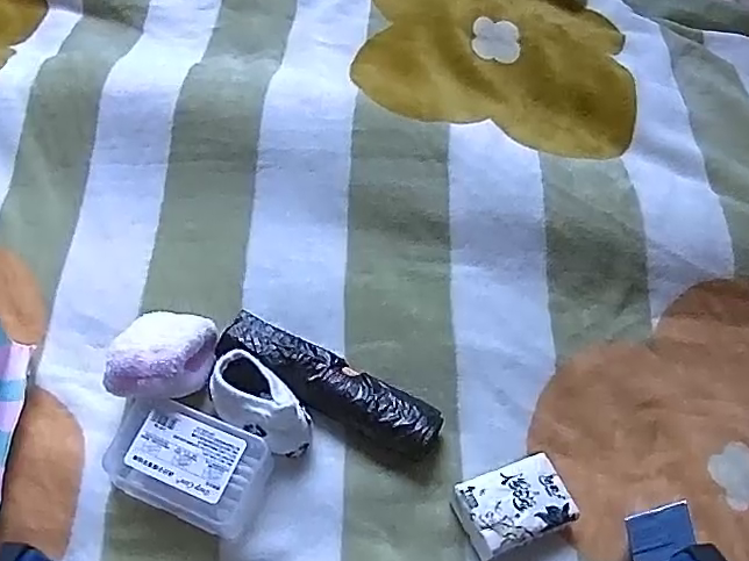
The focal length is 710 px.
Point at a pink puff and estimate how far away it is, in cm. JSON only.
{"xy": [158, 352], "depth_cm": 39.3}
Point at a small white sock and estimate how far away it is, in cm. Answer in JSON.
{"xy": [261, 404], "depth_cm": 40.0}
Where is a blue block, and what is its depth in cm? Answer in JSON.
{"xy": [658, 531], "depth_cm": 36.4}
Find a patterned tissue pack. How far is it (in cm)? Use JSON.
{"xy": [516, 503], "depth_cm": 39.0}
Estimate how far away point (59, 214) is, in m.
0.50
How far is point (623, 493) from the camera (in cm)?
41.3
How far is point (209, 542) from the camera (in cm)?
39.0
